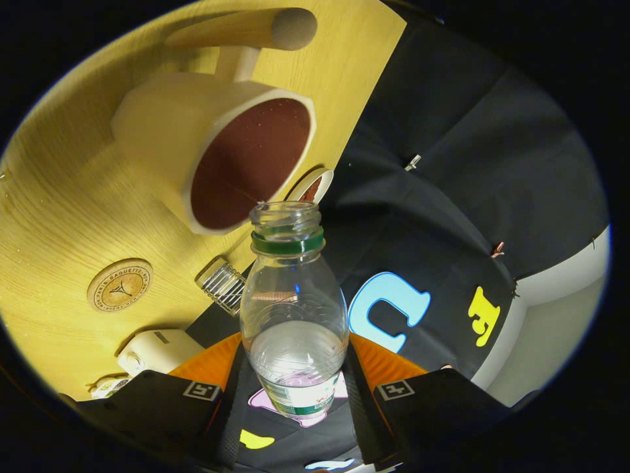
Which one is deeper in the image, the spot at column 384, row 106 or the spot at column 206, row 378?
the spot at column 384, row 106

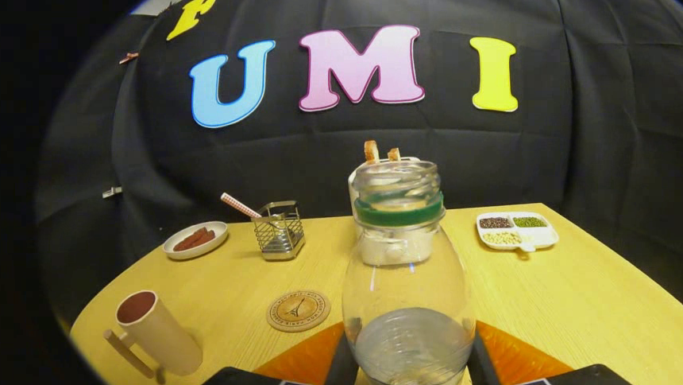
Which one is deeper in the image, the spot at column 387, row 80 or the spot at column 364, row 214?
the spot at column 387, row 80

